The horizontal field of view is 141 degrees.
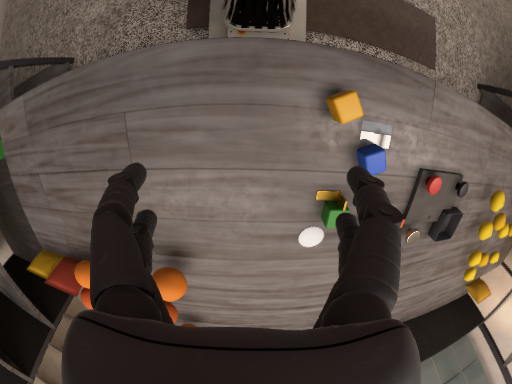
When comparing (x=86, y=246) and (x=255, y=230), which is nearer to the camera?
(x=255, y=230)

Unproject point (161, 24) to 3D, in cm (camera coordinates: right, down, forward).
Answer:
(-55.5, -98.3, 85.3)

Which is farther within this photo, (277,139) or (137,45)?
(137,45)

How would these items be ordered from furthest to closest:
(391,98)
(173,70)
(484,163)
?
1. (484,163)
2. (391,98)
3. (173,70)

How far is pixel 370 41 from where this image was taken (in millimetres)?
896

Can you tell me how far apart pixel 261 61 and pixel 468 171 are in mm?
773

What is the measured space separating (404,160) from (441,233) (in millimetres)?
427

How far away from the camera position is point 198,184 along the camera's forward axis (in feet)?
1.535

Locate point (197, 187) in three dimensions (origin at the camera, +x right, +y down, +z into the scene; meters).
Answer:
(-0.136, -0.010, 0.472)

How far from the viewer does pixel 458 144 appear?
0.417 m

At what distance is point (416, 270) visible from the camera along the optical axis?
2.229ft

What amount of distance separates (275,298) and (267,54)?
2.424ft

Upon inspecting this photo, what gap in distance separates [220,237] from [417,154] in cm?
58.4

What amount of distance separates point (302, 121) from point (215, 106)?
0.180 metres

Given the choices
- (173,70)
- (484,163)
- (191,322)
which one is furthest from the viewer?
(191,322)

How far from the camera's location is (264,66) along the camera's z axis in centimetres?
35.2

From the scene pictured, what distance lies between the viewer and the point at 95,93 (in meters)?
0.349

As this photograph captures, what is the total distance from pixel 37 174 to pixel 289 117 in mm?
827

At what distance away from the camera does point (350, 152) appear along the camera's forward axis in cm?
43.8

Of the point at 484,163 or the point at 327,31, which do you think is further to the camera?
the point at 327,31

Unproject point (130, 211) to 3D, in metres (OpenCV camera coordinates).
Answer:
(-0.057, 0.009, 0.083)

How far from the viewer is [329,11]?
0.825 m

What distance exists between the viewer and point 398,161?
0.447 metres
